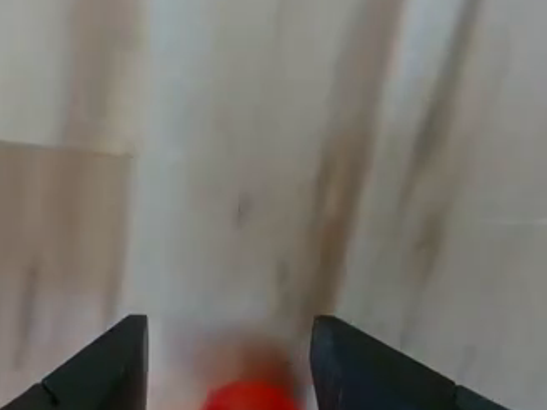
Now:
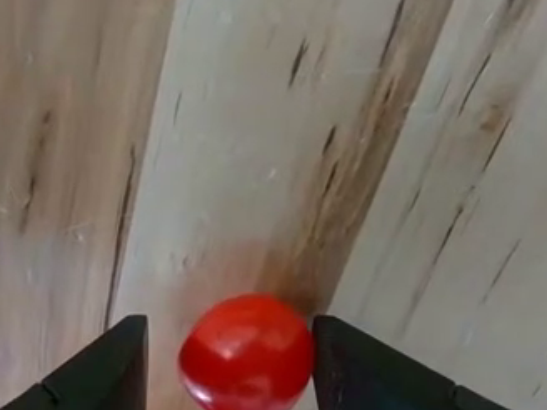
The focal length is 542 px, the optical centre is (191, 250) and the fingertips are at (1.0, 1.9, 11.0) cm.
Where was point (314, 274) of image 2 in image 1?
[297, 360]
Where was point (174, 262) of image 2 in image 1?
[163, 361]
